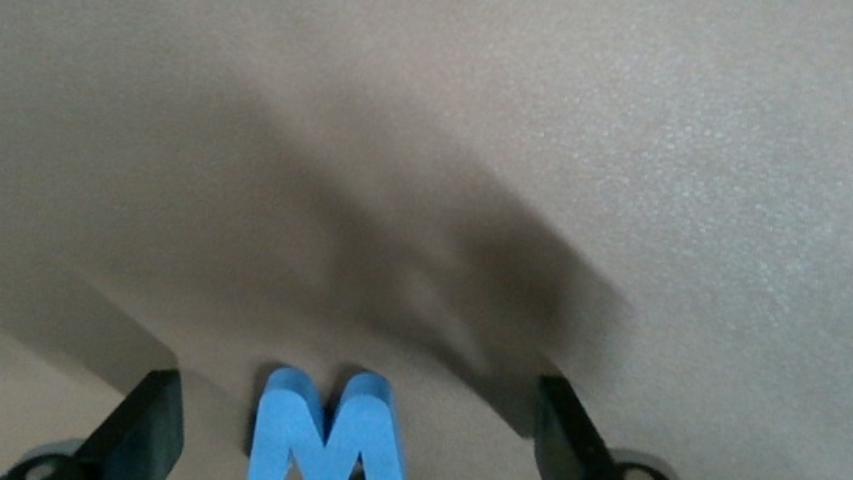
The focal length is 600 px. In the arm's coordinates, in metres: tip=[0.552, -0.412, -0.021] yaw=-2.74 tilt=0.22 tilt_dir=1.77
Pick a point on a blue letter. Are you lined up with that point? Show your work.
Blue letter: pixel (291, 434)
Where the gripper would land: (360, 405)
Error right in the image ≈ -0.014 m
Error up in the image ≈ 0.008 m, after correcting for the viewing angle (in raw pixels, the point is below the landing spot)
Image right, in the arm's axes = (cos(yaw), sin(yaw)) = (cos(-2.74), sin(-2.74)) = (-0.920, -0.391)
Image up, in the arm's axes = (-sin(yaw), cos(yaw)) = (0.391, -0.920)
Move = error right · image right + error up · image up = -0.014 · (-0.920, -0.391) + 0.008 · (0.391, -0.920) = (0.016, -0.002) m
New position = tip + move = (0.552, -0.412) + (0.016, -0.002) = (0.568, -0.414) m
Length of the move = √(0.016² + (-0.002)²) = 0.016 m
Lined up (within 0.02 m)? 0.016 < 0.02, so yes
